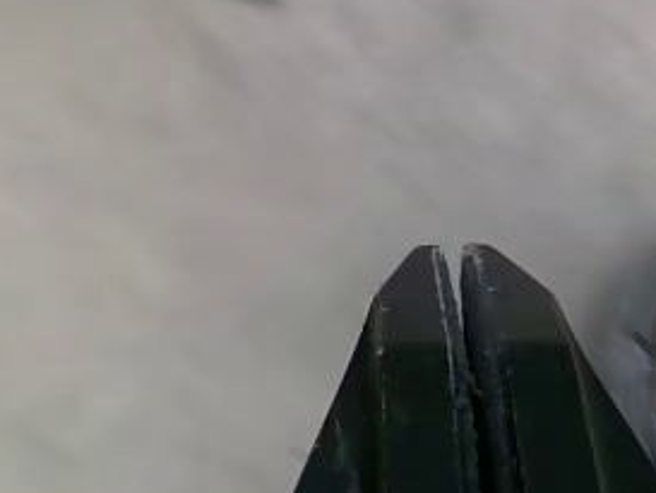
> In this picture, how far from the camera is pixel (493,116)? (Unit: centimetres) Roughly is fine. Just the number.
20
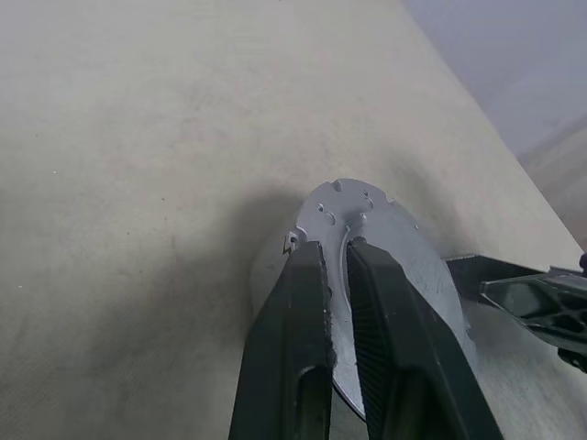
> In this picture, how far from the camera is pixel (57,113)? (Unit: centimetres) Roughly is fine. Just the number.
11
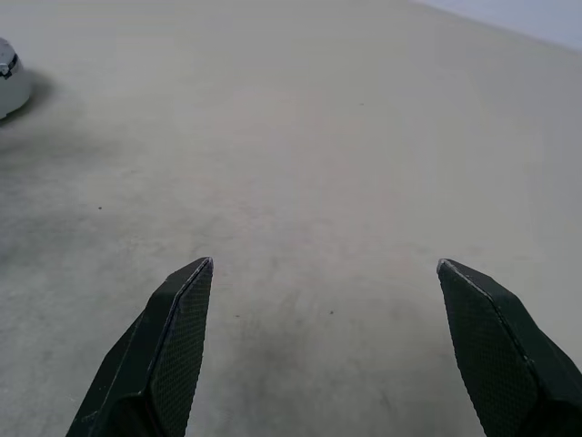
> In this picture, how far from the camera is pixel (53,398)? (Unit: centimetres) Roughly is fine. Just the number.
13
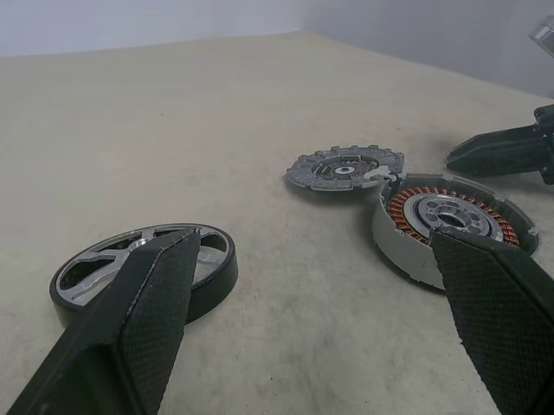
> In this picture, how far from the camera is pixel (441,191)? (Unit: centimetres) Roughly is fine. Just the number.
22
